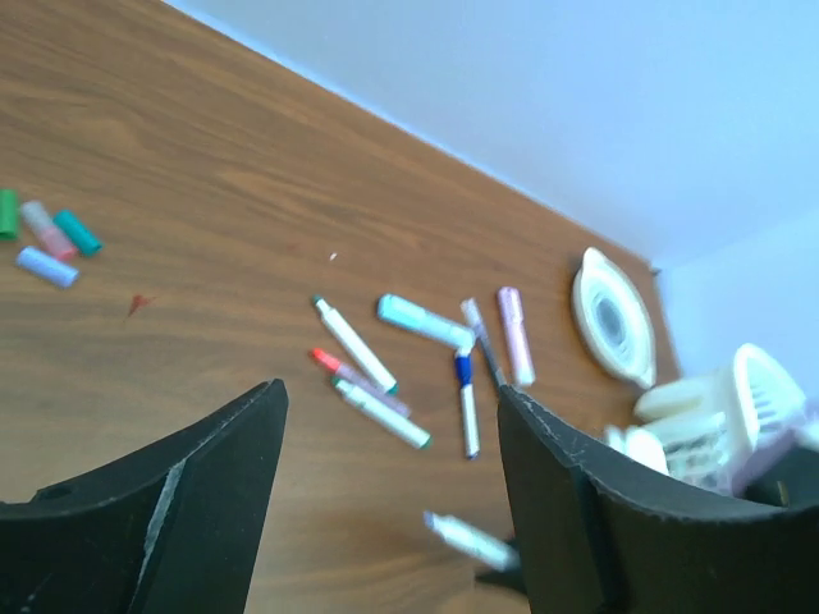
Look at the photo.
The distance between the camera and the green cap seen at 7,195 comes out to 30.4 cm.
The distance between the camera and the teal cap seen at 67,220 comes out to 31.9 cm.
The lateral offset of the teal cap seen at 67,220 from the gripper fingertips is 21.7 cm left.
